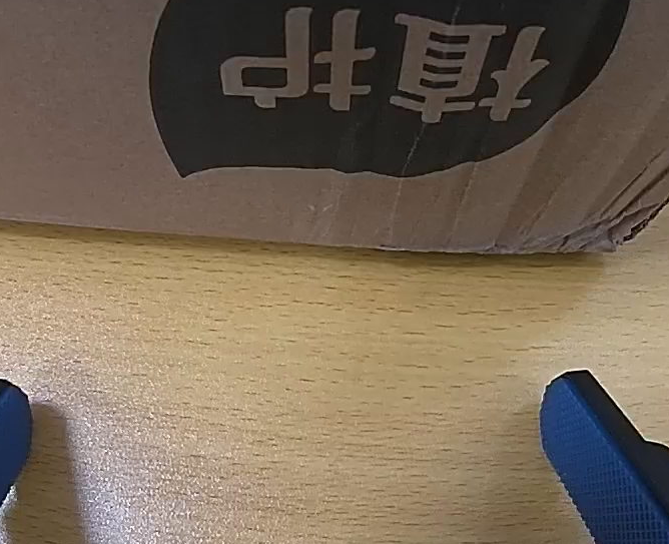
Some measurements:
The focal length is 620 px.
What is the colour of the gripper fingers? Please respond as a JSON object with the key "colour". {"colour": "blue"}
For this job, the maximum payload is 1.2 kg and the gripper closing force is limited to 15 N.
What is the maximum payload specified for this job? The maximum payload is 1.2 kg.
depth check: the spot at pixel <299, 350> vs the spot at pixel <63, 540>, which is farther the spot at pixel <299, 350>
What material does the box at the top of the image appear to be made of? The box appears to be made of cardboard.
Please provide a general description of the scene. A brown box with a dark printed shape and upside-down Chinese characters rests on a light wood-grain surface at the top of the view. Two textured gripper fingers enter from the lower left and lower right edges, with nothing held between them.
